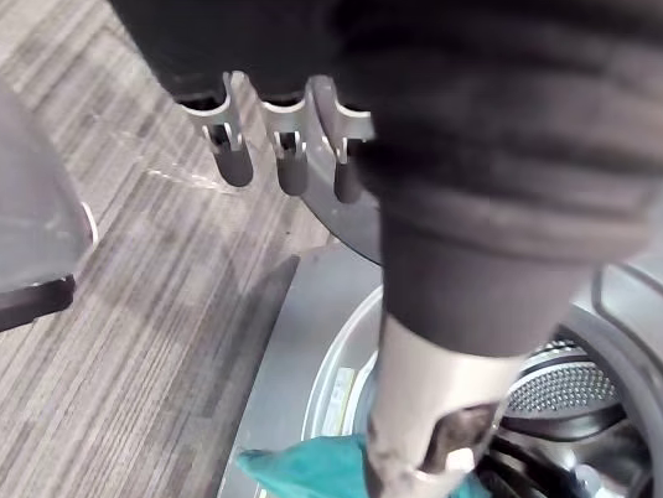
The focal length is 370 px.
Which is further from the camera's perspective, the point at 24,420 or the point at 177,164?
the point at 177,164

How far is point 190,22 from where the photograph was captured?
58 millimetres

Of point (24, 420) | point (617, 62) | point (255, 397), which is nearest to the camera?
point (617, 62)

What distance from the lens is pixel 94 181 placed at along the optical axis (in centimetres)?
54.8

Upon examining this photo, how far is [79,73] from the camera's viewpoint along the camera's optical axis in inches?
21.99

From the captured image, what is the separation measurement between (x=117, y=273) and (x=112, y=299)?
3.8 cm

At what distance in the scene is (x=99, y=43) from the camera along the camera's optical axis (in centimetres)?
58.3

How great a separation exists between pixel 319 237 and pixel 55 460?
54.9cm

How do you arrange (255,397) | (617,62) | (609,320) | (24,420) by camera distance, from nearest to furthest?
(617,62)
(609,320)
(24,420)
(255,397)

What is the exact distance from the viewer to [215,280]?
63.9cm

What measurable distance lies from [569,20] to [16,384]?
0.62 metres

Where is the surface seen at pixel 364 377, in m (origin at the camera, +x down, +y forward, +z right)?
(0.172, 0.490, 0.045)

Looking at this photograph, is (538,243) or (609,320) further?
(609,320)

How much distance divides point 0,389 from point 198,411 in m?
0.25

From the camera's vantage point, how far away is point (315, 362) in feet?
1.88

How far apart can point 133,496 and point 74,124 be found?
1.728ft

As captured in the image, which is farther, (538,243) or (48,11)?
(48,11)

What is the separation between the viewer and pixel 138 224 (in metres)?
0.58

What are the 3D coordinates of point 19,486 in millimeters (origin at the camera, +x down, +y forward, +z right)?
(286, 443, -376)

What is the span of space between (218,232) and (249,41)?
628mm

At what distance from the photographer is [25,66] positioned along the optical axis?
518 mm

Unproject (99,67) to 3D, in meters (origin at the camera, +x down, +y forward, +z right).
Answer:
(-0.270, 0.577, -0.345)

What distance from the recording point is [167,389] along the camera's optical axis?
0.56 meters
